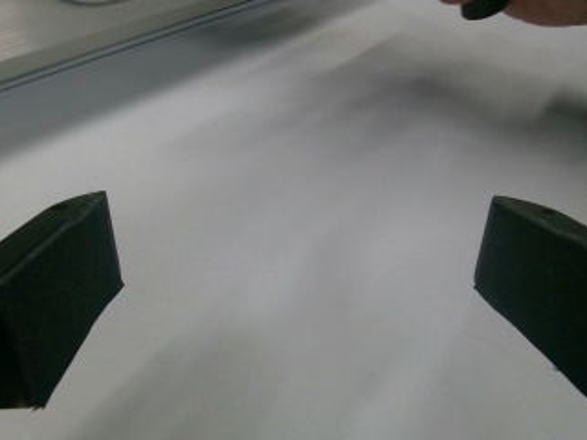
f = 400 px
- pixel (371, 167) depth estimate: 0.204 metres
- depth of pixel (142, 173): 0.173 metres
- distance from camera to pixel (402, 98): 0.251 metres
- real distance pixel (142, 173) to pixel (334, 285): 0.096 metres
